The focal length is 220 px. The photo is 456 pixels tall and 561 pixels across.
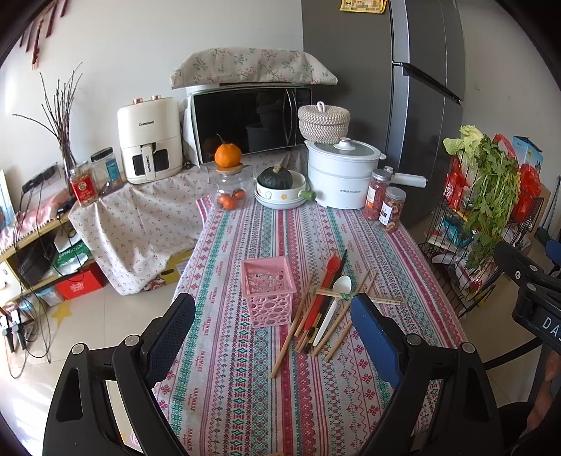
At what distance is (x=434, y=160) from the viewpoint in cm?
85.3

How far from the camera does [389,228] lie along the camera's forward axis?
1.822 feet

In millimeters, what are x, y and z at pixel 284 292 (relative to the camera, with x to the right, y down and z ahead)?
(15, 79, 302)

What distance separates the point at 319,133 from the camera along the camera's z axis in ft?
1.971

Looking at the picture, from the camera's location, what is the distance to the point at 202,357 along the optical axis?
0.311 metres

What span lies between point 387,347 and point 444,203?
2.178ft

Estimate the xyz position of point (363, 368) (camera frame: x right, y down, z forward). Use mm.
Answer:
(145, 214, 280)

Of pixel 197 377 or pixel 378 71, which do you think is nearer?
pixel 197 377

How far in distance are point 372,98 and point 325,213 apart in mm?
528

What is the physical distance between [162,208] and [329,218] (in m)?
0.598

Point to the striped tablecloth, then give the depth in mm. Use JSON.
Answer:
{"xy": [267, 396], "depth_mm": 259}

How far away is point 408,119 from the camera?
0.583m

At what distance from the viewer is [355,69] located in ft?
2.130

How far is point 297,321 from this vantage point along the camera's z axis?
0.367 metres

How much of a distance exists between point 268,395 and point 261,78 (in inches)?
33.23

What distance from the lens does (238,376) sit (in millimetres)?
287

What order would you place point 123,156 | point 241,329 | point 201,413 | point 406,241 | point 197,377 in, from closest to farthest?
point 201,413, point 197,377, point 241,329, point 406,241, point 123,156

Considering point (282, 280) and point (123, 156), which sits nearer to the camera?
point (282, 280)
